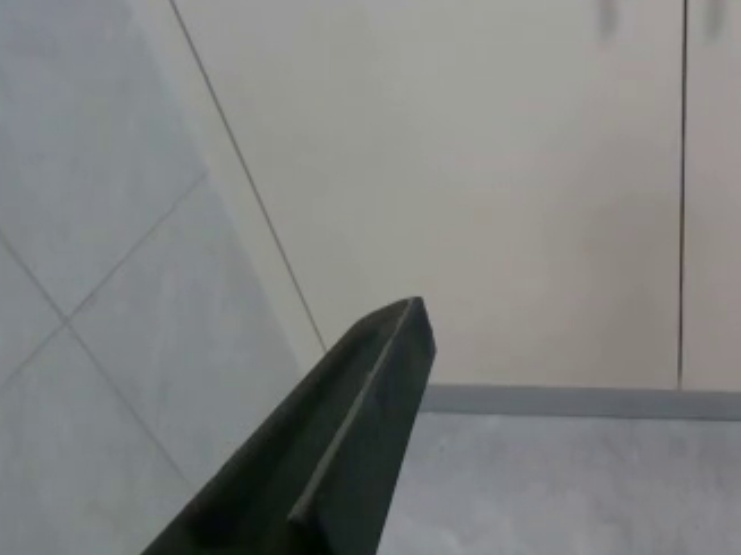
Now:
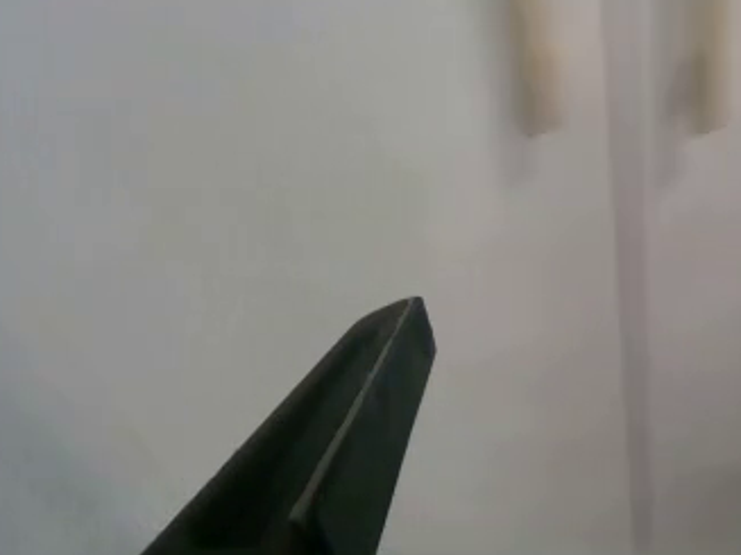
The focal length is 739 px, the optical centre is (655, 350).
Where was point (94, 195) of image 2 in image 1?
[326, 27]
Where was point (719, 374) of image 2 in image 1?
out of view
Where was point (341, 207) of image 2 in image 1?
[491, 41]
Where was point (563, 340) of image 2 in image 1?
[634, 160]
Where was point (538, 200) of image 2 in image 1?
[626, 41]
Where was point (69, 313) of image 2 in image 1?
[288, 123]
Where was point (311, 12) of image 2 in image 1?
out of view
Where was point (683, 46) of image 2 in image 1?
out of view
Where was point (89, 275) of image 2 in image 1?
[309, 91]
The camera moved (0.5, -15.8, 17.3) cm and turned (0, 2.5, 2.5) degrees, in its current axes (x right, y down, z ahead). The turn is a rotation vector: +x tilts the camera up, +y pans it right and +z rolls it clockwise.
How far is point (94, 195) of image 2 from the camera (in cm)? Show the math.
In image 1: (326, 27)
Lens distortion: too large to triangulate
Depth ≈ 38.2 cm
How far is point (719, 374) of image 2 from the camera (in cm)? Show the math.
In image 1: out of view, so can't triangulate
Depth ≈ 49.6 cm
